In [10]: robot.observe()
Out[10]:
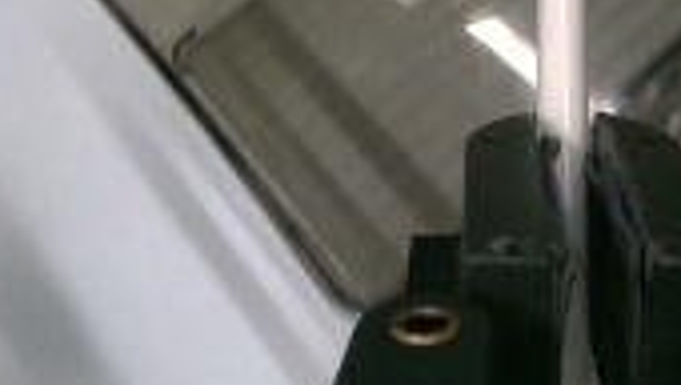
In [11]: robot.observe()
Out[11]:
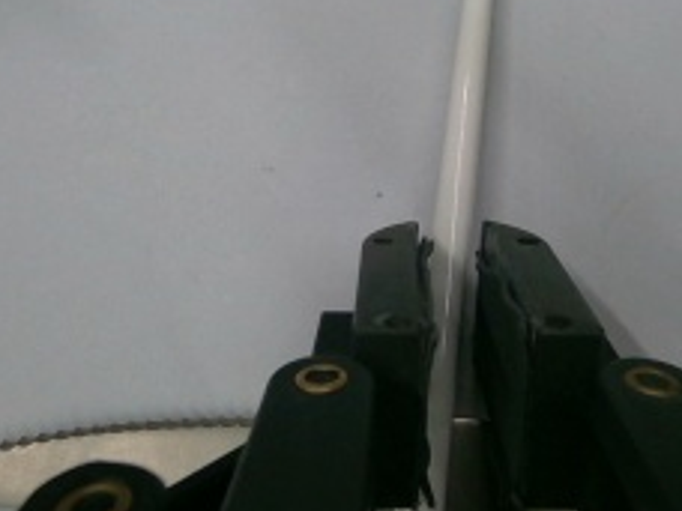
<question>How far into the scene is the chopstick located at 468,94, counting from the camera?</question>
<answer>4.9 in</answer>
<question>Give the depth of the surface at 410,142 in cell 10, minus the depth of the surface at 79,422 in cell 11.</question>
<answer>6.1 in</answer>
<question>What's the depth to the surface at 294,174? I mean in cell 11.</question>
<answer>5.0 in</answer>
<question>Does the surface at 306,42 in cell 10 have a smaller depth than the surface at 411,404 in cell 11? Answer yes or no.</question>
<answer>no</answer>
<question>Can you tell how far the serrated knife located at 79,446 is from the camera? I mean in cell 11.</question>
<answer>4.2 in</answer>
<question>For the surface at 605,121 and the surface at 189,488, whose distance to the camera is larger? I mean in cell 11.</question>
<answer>the surface at 605,121</answer>
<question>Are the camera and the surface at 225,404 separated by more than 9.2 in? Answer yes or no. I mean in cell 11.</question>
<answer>no</answer>
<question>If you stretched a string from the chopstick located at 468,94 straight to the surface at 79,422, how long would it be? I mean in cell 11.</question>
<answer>3.7 in</answer>
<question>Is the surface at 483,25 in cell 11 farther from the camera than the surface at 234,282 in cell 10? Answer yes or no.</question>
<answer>no</answer>
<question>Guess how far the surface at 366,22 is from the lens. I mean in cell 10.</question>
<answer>11.5 in</answer>
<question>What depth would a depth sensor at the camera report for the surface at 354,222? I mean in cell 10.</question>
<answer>10.5 in</answer>
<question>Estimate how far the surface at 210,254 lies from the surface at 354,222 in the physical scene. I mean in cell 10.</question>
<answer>1.8 in</answer>
